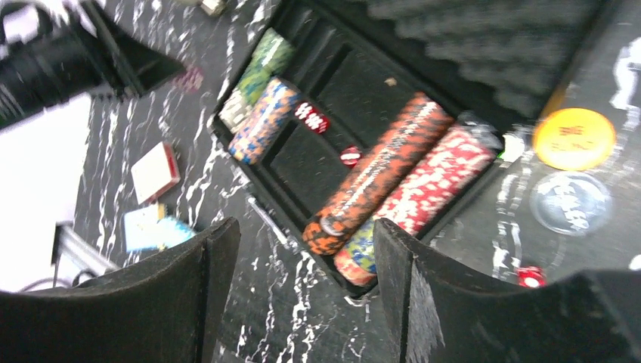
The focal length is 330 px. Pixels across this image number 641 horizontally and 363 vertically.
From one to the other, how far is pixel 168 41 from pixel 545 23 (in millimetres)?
542

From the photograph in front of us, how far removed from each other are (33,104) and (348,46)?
0.30 m

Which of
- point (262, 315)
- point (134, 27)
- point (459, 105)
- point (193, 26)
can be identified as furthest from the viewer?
point (134, 27)

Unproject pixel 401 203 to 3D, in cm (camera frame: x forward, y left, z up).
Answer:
(28.0, -6.8, -1.5)

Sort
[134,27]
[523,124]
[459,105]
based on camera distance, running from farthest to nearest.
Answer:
[134,27] → [459,105] → [523,124]

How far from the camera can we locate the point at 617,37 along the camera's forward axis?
0.24 m

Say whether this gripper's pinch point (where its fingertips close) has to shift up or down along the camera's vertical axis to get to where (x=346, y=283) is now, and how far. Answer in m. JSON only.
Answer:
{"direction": "down", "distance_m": 0.076}

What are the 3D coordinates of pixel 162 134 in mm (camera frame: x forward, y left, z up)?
(532, 258, 81)

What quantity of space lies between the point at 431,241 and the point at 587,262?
0.387 feet

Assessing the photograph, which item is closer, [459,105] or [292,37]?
[459,105]

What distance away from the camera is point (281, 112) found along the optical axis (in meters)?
0.36

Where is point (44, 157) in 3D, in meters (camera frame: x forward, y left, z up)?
(0.656, 0.561, 0.055)

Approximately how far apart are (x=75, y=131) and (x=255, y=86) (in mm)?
545

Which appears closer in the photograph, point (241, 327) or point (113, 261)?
point (241, 327)

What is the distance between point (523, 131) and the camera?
273 mm

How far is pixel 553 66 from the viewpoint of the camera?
171 millimetres

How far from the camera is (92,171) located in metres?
0.65

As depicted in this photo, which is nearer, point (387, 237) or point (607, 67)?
point (387, 237)

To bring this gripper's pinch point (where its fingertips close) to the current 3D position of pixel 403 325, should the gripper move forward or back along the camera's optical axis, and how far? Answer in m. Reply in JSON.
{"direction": "back", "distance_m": 0.053}

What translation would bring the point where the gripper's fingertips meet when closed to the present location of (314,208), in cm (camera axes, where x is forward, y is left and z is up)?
(21.9, -0.1, -0.9)

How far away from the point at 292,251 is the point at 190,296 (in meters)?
0.30

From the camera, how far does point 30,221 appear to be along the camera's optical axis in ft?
2.19

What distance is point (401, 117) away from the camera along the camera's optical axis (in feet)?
0.94

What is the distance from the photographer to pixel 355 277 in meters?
0.30

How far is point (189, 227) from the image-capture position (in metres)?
0.49

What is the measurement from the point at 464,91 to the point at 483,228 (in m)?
0.12

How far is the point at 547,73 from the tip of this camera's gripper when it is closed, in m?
0.16
